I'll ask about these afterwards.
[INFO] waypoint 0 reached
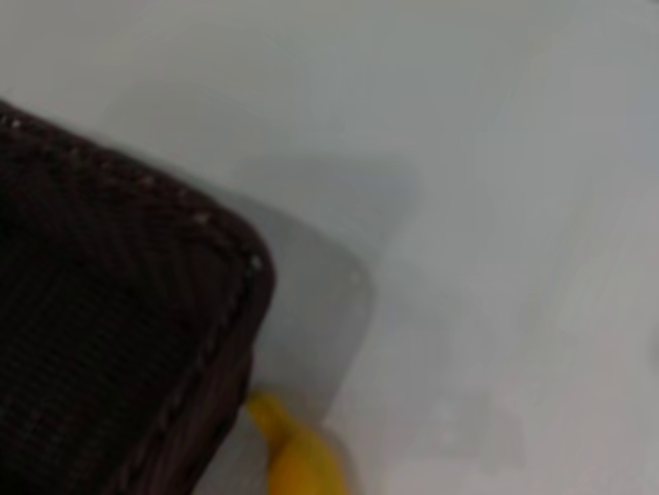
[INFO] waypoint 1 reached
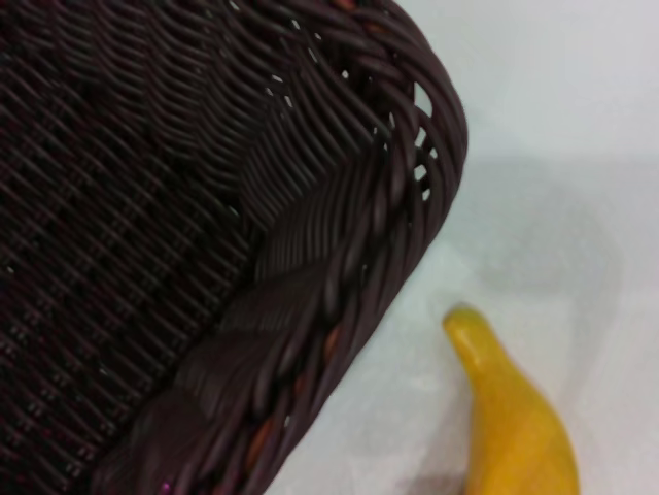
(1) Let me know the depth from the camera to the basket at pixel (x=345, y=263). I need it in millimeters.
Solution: 127
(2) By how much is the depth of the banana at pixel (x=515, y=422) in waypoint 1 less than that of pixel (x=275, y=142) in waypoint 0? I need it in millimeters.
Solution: 179
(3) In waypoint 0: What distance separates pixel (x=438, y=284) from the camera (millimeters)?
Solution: 323
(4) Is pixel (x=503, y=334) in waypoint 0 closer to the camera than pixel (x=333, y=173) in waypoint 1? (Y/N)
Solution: N
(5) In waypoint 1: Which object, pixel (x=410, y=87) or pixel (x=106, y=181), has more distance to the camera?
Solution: pixel (x=106, y=181)
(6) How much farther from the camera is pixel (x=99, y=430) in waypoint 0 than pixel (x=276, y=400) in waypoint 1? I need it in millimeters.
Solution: 188
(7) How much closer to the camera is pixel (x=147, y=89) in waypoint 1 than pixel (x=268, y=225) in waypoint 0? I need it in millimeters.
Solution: 147
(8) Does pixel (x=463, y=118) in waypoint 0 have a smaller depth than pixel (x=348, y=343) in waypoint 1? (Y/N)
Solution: N
